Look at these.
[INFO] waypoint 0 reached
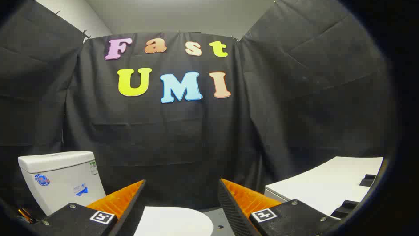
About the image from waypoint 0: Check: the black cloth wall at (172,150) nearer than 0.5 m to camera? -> No.
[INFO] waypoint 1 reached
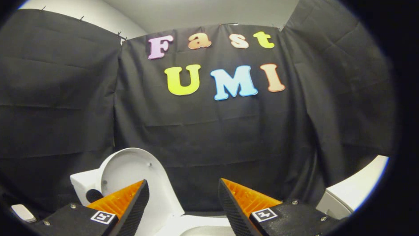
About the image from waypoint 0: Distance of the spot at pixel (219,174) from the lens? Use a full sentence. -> Along the camera's viewing axis, the spot at pixel (219,174) is 1.171 m out.
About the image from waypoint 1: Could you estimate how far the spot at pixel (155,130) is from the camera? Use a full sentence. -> The range from the camera to the spot at pixel (155,130) is 1.099 m.
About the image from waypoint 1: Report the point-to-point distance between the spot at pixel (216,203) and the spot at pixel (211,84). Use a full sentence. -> The segment joining the spot at pixel (216,203) and the spot at pixel (211,84) has a length of 1.157 m.
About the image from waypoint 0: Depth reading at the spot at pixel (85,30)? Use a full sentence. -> Seen from the camera, the spot at pixel (85,30) lies at a depth of 1.003 m.
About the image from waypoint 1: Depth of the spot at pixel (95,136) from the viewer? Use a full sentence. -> The spot at pixel (95,136) has a depth from the camera of 0.874 m.
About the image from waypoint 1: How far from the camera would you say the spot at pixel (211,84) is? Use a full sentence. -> The z-distance from the camera to the spot at pixel (211,84) is 1.249 m.
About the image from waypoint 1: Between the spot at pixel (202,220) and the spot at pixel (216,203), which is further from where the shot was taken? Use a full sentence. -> In terms of distance to the camera, between the spot at pixel (216,203) and the spot at pixel (202,220) the larger belongs to the spot at pixel (216,203).
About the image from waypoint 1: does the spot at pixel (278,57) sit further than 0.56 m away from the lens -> Yes.
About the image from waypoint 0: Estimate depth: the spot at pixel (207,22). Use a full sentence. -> The camera is separated from the spot at pixel (207,22) by 2.270 m.
